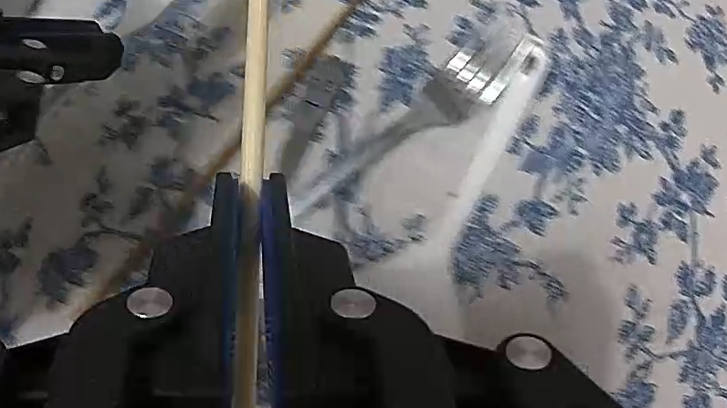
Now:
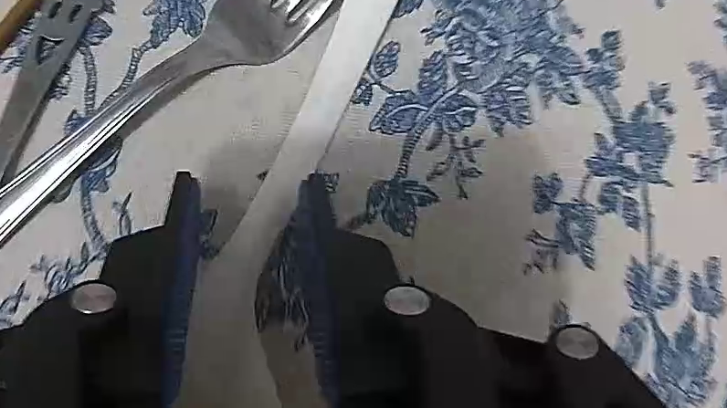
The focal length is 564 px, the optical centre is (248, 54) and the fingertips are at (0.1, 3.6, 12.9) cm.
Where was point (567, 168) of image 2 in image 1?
[640, 199]
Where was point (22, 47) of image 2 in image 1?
[291, 107]
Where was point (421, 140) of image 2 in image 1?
[548, 176]
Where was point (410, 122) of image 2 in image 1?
[542, 166]
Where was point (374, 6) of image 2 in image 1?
[523, 91]
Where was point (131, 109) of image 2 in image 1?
[369, 152]
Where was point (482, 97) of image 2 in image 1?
[588, 151]
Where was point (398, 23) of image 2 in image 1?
[537, 102]
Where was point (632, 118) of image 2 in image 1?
[688, 169]
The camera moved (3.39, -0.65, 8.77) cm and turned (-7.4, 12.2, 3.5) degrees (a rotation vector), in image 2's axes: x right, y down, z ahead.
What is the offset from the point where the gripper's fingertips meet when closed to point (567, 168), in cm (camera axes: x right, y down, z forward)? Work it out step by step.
Same point in image 1: (640, 199)
Lens distortion: too large to triangulate
Estimated depth: about 13.7 cm
Right of the camera: about 8.9 cm
Down from the camera: about 3.2 cm
Offset = (right, down, depth) - fingertips = (8.9, 3.2, 13.7) - (0.1, 3.6, 12.9) = (8.8, -0.4, 0.8) cm
Between the fingers? no
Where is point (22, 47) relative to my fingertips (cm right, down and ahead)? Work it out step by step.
Same point in image 1: (291, 107)
Lens distortion: too large to triangulate
Estimated depth: about 16.1 cm
Right of the camera: about -6.9 cm
Down from the camera: about -0.2 cm
Offset = (right, down, depth) - fingertips = (-6.9, -0.2, 16.1) - (0.1, 3.6, 12.9) = (-7.0, -3.8, 3.2) cm
Between the fingers? no
